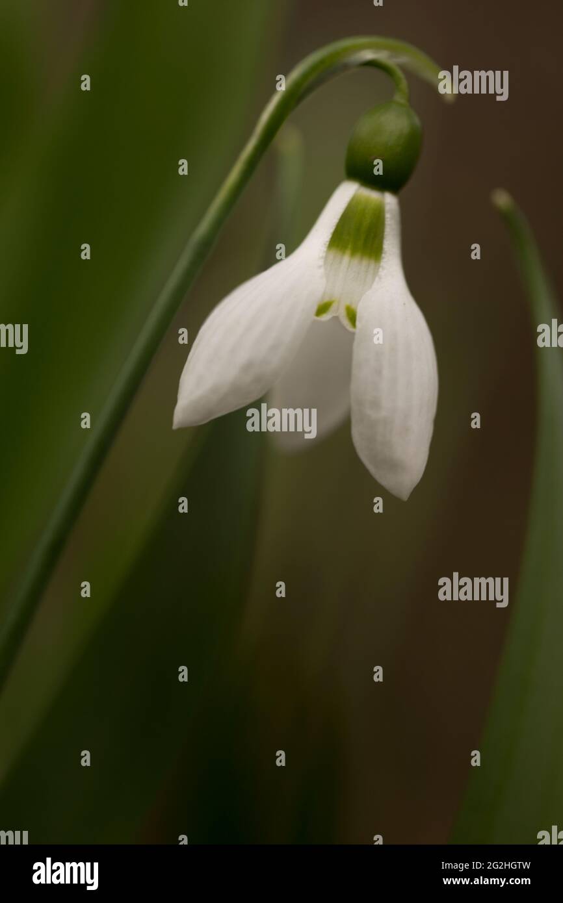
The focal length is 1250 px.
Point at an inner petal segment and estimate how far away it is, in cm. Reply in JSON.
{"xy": [353, 256], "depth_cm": 9.4}
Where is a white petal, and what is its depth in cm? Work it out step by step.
Position in the image: (392, 375)
Endpoints: (389, 194), (395, 495)
Size in pixels = √((395 − 389)² + (495 − 194)²) = 301 px
Actual size ≈ 2.2 cm
Distance = focal length × actual size / size in pixels = 1250 × 2.2 / 301 = 9.1 cm
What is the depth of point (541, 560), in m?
0.099
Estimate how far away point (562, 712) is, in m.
0.100
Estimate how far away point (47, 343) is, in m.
0.116
